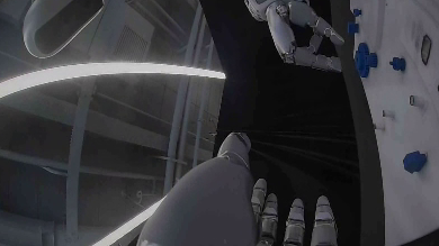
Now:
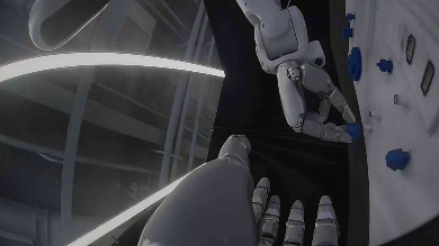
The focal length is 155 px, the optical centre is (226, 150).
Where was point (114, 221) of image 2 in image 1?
[120, 231]
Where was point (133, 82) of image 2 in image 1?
[134, 90]
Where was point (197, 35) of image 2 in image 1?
[196, 38]
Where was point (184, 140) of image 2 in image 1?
[187, 145]
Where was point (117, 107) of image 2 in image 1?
[119, 116]
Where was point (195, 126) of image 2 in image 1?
[198, 130]
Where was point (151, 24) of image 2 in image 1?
[149, 30]
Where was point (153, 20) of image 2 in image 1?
[151, 27]
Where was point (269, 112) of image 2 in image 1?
[272, 112]
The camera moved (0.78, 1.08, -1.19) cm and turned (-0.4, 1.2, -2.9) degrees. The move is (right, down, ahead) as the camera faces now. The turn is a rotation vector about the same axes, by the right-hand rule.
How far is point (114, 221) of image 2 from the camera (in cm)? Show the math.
In image 1: (120, 231)
Lens distortion: too large to triangulate
Depth by eye: about 114.8 cm
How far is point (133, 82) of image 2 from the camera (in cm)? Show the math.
In image 1: (134, 90)
Lens distortion: too large to triangulate
Depth by eye: about 175.3 cm
